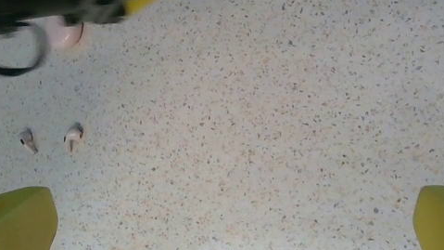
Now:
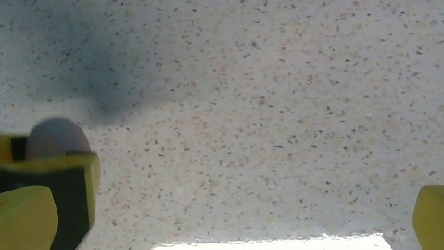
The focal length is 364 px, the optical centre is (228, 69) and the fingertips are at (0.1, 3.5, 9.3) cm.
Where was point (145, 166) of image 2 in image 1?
[199, 137]
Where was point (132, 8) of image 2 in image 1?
[199, 14]
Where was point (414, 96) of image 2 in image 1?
[418, 85]
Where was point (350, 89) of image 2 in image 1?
[365, 79]
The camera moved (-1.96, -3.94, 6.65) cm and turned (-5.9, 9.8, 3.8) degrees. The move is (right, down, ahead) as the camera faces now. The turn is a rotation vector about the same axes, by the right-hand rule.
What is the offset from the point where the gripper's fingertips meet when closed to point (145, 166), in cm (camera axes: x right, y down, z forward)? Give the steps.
In image 1: (199, 137)
Lens distortion: small
Without the rotation = (199, 137) rotated by (5.9, -9.8, -3.8) degrees = (139, 104)
Shift in y = 104 - 166 = -62 px
Pixels from centre = 104 - 69 = 35 px
Depth = (focal length * move down - pixels from centre * move ahead) / shift = (364 * (-3.94) - 35 * 6.65) / (-62) = (-1434.16 - 232.75) / (-62) = -1666.91 / (-62) = 26.9 cm
Right of the camera = (x - centre x) * depth / focal length = (145 - 228) * 26.9 / 364 = -6.1 cm
Down from the camera = (y - centre y) * depth / focal length = (166 - 69) * 26.9 / 364 = 7.2 cm
From the fingertips = (right, down, depth) - fingertips = (-6.1, 7.2, 26.9) - (0.1, 3.5, 9.3) = (-6.2, 3.7, 17.6) cm
Between the fingers? no
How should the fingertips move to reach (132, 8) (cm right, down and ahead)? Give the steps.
In image 1: (199, 14)
Lens distortion: small
Without the rotation = (199, 14) rotated by (5.9, -9.8, -3.8) degrees = (128, -23)
Shift in y = -23 - 8 = -31 px
Pixels from centre = -23 - 69 = -92 px
Depth = (focal length * move down - pixels from centre * move ahead) / shift = (364 * (-3.94) - (-92) * 6.65) / (-31) = (-1434.16 - (-611.8)) / (-31) = -822.36 / (-31) = 26.5 cm
Right of the camera = (x - centre x) * depth / focal length = (132 - 228) * 26.5 / 364 = -7.0 cm
Down from the camera = (y - centre y) * depth / focal length = (8 - 69) * 26.5 / 364 = -4.4 cm
From the fingertips = (right, down, depth) - fingertips = (-7.0, -4.4, 26.5) - (0.1, 3.5, 9.3) = (-7.1, -7.9, 17.2) cm
Between the fingers? no
